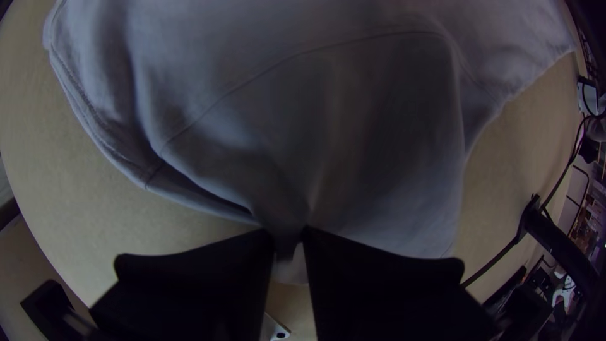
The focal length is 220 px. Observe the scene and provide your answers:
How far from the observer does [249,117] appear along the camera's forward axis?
0.286ft

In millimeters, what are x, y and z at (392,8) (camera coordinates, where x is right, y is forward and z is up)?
(46, 68, 74)

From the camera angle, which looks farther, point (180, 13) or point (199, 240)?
point (199, 240)

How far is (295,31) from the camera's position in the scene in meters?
0.074

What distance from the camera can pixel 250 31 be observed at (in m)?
0.074

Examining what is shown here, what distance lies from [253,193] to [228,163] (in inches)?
0.70

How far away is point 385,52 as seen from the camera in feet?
0.258

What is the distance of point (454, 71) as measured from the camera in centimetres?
7.6

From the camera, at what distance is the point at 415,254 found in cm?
12.2

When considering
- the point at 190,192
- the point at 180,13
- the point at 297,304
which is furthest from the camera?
the point at 297,304

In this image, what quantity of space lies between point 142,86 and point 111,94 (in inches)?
0.76

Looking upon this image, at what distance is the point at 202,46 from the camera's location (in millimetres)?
75

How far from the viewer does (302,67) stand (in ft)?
0.263

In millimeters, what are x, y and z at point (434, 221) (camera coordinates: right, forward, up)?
(89, 110, -30)

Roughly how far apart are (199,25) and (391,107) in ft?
0.300

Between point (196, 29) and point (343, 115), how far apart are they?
0.241 feet

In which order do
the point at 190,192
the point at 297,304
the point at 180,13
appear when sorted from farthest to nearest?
the point at 297,304
the point at 190,192
the point at 180,13

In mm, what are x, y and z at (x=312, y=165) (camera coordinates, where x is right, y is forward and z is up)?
(10, 96, 4)

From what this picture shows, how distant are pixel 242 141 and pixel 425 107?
0.284 ft

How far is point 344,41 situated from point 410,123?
4.8 cm

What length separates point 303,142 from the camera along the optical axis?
9.2 centimetres

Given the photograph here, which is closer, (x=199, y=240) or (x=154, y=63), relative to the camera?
(x=154, y=63)
